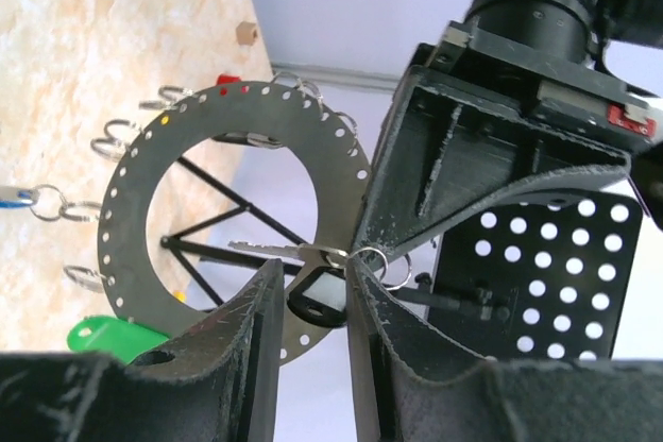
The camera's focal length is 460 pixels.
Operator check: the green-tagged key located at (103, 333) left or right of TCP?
Left
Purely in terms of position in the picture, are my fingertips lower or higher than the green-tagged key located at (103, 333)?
Higher
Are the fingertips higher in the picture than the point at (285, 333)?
Yes
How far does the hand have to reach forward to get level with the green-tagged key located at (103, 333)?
0.006 metres
